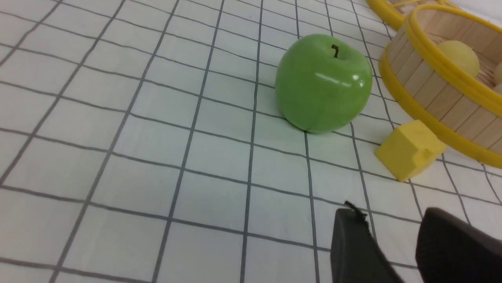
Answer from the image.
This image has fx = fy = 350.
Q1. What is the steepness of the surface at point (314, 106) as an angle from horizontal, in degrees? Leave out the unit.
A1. 89

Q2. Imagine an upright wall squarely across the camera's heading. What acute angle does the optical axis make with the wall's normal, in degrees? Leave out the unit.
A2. 43

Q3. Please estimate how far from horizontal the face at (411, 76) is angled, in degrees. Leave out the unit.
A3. 87

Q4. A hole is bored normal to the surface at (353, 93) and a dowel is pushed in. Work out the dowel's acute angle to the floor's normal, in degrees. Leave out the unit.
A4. 61

